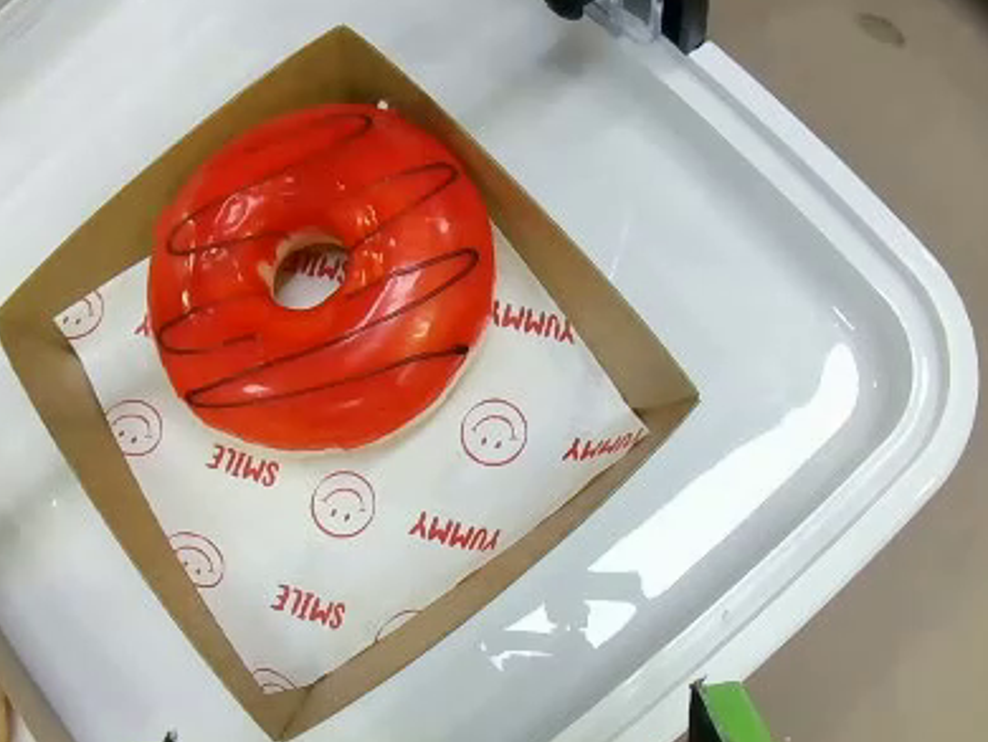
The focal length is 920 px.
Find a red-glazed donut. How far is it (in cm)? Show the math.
Location: (335, 376)
Opposite edges: (150, 277), (492, 277)
Span in pixels = 492 - 150 = 342 px
Physical span ≈ 8.8 cm
Depth = focal length · physical span / span in pixels = 920 · 8.8 / 342 = 23.7 cm
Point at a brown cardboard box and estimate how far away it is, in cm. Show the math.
Location: (340, 67)
Opposite edges: (125, 545), (535, 203)
Span in pixels = √((535 - 125)² + (545 - 203)²) = 534 px
Physical span ≈ 13.8 cm
Depth = focal length · physical span / span in pixels = 920 · 13.8 / 534 = 23.8 cm
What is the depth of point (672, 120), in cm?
23.5
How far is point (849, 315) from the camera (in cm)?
22.2
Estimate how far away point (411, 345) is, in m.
0.218
